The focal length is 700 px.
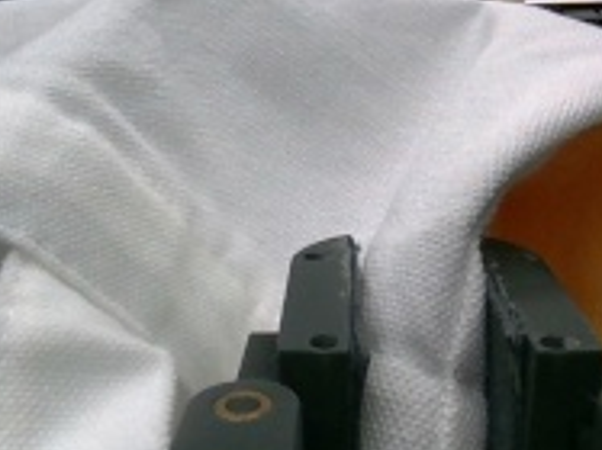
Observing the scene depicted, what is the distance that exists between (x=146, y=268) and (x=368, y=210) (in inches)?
2.05

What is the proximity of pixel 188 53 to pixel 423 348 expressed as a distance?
0.355 feet

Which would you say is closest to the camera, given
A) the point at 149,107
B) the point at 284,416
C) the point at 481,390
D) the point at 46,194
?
the point at 284,416

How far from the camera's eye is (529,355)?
0.078 m

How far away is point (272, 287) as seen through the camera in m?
0.160

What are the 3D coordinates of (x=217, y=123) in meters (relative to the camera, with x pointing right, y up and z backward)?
(-0.020, 0.024, -0.174)

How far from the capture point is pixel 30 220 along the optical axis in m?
0.123

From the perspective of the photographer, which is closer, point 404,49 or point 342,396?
point 342,396

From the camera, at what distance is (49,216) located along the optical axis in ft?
0.416

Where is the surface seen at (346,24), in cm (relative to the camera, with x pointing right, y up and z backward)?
(1.2, 5.1, -18.1)

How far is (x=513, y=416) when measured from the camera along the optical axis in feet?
0.269

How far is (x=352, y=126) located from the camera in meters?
0.174

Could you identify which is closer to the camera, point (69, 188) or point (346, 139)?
point (69, 188)

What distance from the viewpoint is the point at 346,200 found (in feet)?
0.545

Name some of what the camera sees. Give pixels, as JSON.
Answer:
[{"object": "white cloth", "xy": [175, 165]}]

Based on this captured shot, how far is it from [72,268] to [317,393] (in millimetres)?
61

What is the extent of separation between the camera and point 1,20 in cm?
22.1
